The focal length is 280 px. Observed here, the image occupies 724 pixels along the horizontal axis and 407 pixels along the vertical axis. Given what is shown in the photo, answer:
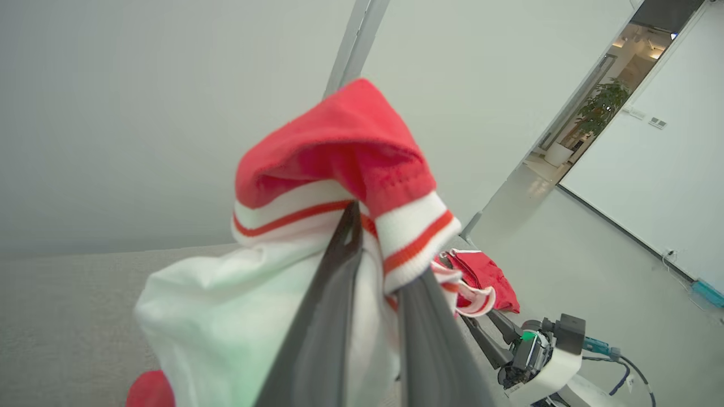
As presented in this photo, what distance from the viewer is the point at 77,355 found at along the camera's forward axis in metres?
0.274

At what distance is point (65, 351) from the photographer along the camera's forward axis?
27.2cm

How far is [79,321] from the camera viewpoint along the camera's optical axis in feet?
0.984

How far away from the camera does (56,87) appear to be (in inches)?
12.58

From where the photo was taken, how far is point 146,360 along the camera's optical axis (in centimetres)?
29.6

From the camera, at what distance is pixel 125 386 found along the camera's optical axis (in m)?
0.270

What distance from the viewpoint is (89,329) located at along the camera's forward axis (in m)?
0.297

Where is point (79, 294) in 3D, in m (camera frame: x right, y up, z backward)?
(-0.351, -0.125, -0.324)

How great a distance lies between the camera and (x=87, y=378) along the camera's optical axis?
26.2 cm

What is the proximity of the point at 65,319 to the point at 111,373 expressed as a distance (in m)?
0.091

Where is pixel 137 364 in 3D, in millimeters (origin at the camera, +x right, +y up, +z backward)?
(-247, -189, -290)

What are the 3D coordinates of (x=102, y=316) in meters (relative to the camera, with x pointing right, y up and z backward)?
(-0.310, -0.147, -0.314)

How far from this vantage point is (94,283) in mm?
343
